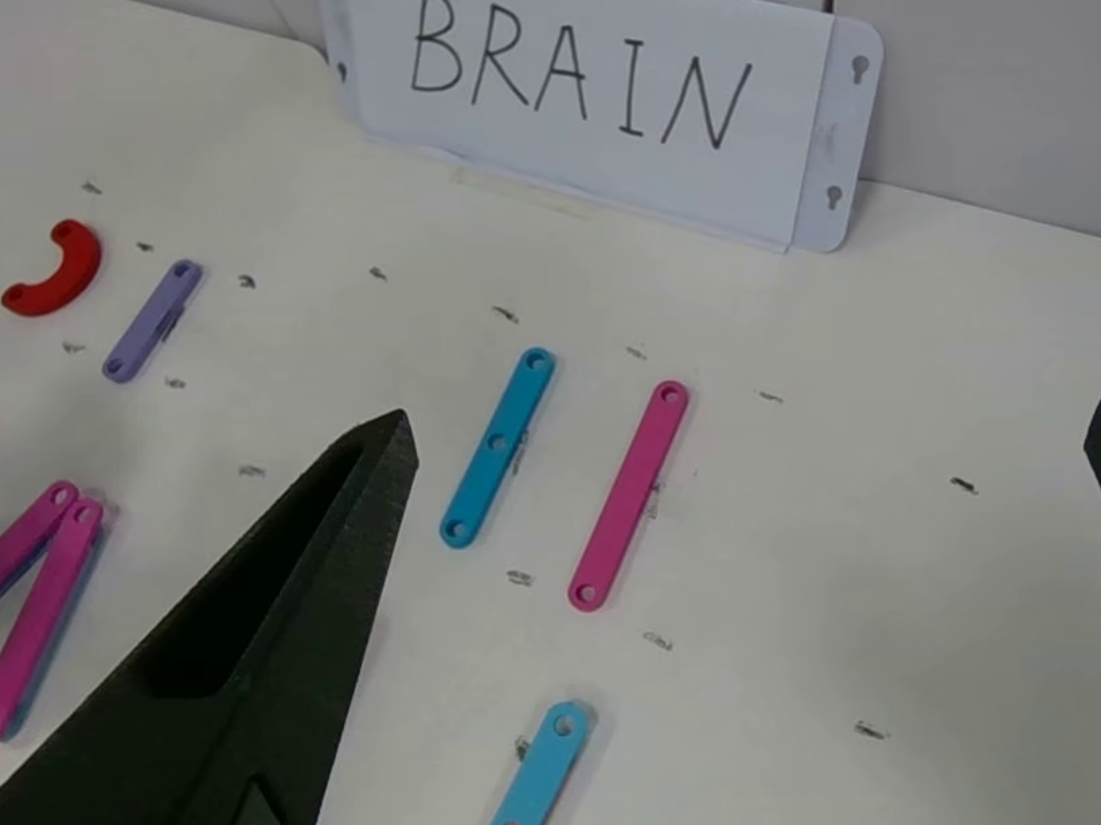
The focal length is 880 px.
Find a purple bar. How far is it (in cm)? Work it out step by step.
Pixel: (149, 319)
Edges: (113, 381), (195, 263)
Size in pixels = sqrt((195 - 113)^2 + (381 - 263)^2) = 144 px
True size ≈ 8.7 cm
Distance from the camera = focal length * true size / size in pixels = 880 * 8.7 / 144 = 53.2 cm
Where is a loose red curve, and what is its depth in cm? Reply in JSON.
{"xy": [79, 273], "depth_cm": 54.7}
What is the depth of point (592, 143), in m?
0.507
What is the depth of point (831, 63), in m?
0.430
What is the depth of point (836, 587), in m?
0.415
